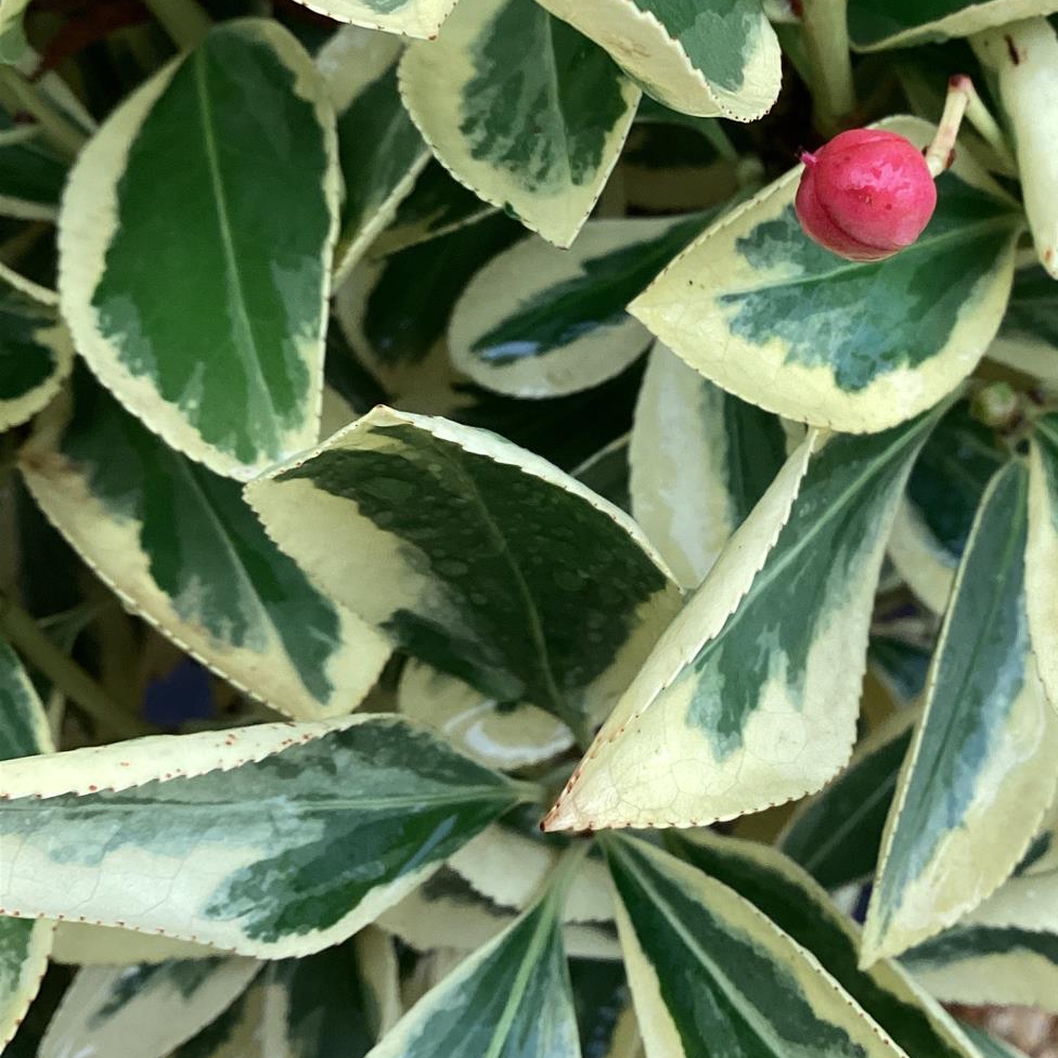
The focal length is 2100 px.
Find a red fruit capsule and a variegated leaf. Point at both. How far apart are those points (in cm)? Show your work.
Red fruit capsule: pixel (865, 194), depth ≈ 13.9 cm
Variegated leaf: pixel (970, 745), depth ≈ 18.0 cm
Offset across the image ≈ 4.6 cm
Depth offset = 18.0 - 13.9 = 4.1 cm
Distance = sqrt(offset across the image^2 + depth offset^2) = sqrt(4.6^2 + 4.1^2) = 6.2 cm
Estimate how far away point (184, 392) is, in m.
0.17
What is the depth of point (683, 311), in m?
0.15
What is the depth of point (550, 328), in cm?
19.7
